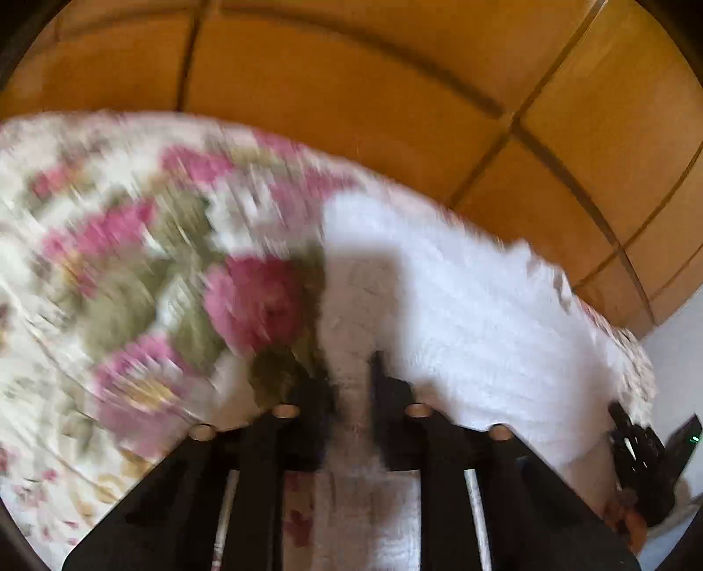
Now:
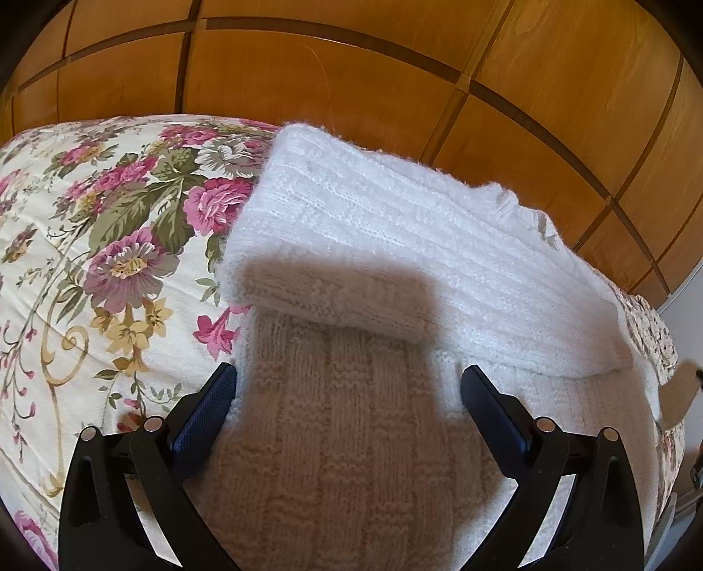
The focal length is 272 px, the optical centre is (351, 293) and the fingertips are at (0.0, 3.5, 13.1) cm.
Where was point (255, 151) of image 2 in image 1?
[286, 210]
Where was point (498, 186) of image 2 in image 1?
[527, 247]
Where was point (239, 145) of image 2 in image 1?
[264, 194]
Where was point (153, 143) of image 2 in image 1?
[148, 174]
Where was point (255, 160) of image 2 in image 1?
[287, 224]
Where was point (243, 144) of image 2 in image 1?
[268, 192]
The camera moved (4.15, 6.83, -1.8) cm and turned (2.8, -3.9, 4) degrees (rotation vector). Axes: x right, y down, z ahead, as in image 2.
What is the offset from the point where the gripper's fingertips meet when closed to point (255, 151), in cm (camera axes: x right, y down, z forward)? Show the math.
In image 1: (286, 210)
Lens distortion: too large to triangulate
Depth by eye ≈ 19.2 cm
Right of the camera ≈ -7.9 cm
Down from the camera ≈ -11.7 cm
From the fingertips = (right, down, depth) − fingertips = (-7.9, -11.7, 19.2) − (0.0, 3.5, 13.1) = (-7.9, -15.2, 6.1) cm
Would closing now pinch that exact spot? no
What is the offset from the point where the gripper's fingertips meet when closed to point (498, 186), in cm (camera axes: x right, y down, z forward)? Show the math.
In image 1: (527, 247)
Lens distortion: too large to triangulate
Depth by eye ≈ 25.9 cm
Right of the camera ≈ 16.7 cm
Down from the camera ≈ -12.2 cm
From the fingertips = (right, down, depth) − fingertips = (16.7, -12.2, 25.9) − (0.0, 3.5, 13.1) = (16.7, -15.7, 12.8) cm
Would closing now pinch that exact spot? no
